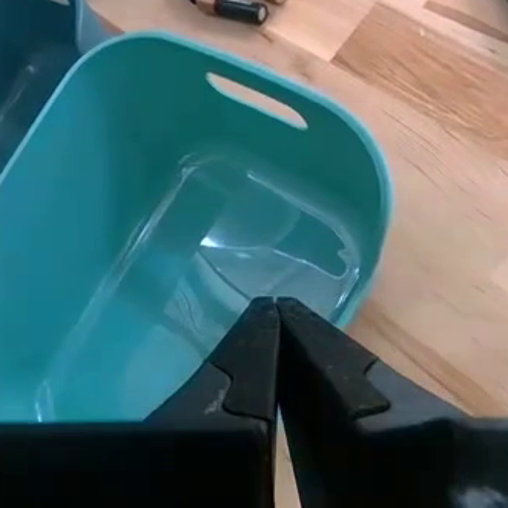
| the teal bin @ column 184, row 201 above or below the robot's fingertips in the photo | Above |
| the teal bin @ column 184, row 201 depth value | 25.5cm |
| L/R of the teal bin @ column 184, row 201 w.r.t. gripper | Left |
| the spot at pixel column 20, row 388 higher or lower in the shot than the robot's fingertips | Lower |
